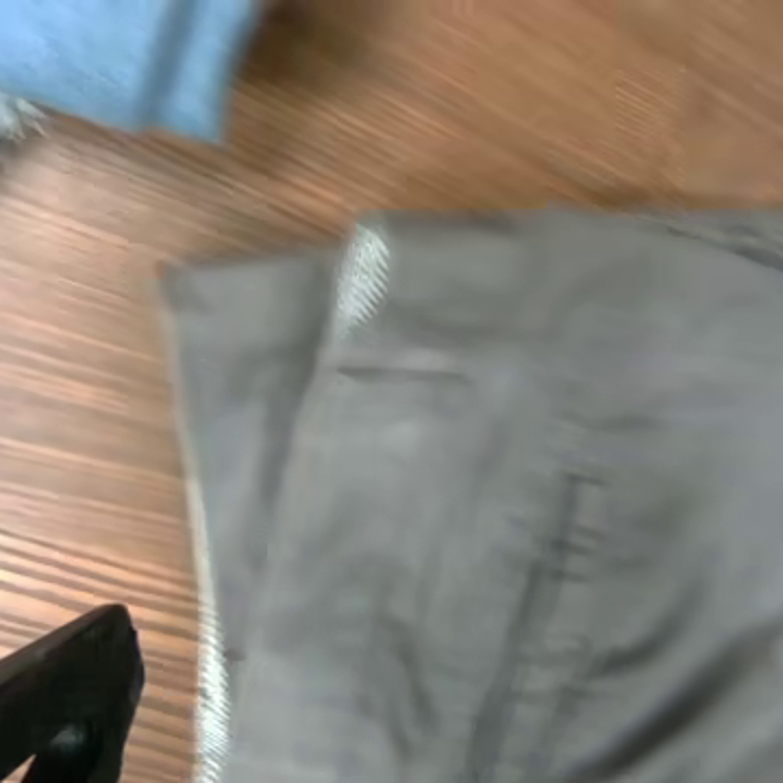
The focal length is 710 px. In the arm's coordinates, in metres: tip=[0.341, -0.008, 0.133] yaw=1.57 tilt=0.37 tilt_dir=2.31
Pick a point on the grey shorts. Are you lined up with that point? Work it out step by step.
Grey shorts: at (653, 479)
Spot straight below the gripper: (352, 409)
Error right in the image ≈ 0.112 m
Error up in the image ≈ -0.033 m
Image right, in the arm's axes = (cos(yaw), sin(yaw)) = (cos(1.57), sin(1.57)) = (0.001, 1.000)
Image up, in the arm's axes = (-sin(yaw), cos(yaw)) = (-1.000, 0.001)
Move = error right · image right + error up · image up = 0.112 · (0.001, 1.000) + (-0.033) · (-1.000, 0.001) = (0.033, 0.112) m
New position = tip + move = (0.341, -0.008) + (0.033, 0.112) = (0.374, 0.104) m
Distance to move = √(0.033² + 0.112²) = 0.117 m
Lined up (within 0.02 m)? 0.117 ≥ 0.02, so no
